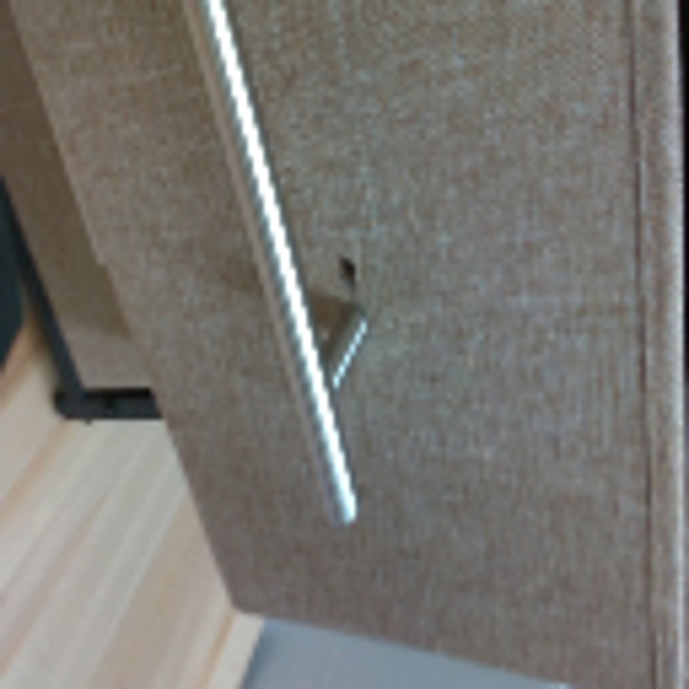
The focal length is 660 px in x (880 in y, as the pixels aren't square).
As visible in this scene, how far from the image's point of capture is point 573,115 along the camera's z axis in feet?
0.538

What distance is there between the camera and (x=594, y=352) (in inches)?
7.52

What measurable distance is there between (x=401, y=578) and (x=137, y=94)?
0.172m

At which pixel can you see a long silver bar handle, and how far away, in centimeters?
[277,271], 18.4 centimeters

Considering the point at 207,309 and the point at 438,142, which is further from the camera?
the point at 207,309

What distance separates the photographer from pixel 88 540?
1.855 feet

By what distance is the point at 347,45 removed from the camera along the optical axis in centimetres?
18.1

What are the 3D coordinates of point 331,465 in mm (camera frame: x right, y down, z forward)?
(-5, 29, 211)

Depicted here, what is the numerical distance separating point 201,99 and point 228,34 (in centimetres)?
5.1

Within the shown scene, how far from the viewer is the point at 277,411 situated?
0.853 feet

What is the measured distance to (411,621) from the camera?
0.286 metres

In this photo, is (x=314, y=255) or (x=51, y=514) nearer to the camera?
(x=314, y=255)

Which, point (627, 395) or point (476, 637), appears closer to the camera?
point (627, 395)

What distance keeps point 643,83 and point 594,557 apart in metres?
0.123

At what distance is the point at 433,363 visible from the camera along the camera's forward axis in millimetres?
217

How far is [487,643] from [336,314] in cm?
12.5

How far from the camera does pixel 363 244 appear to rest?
0.208 meters

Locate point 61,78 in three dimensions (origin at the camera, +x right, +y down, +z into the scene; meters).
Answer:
(-0.098, -0.068, 0.231)
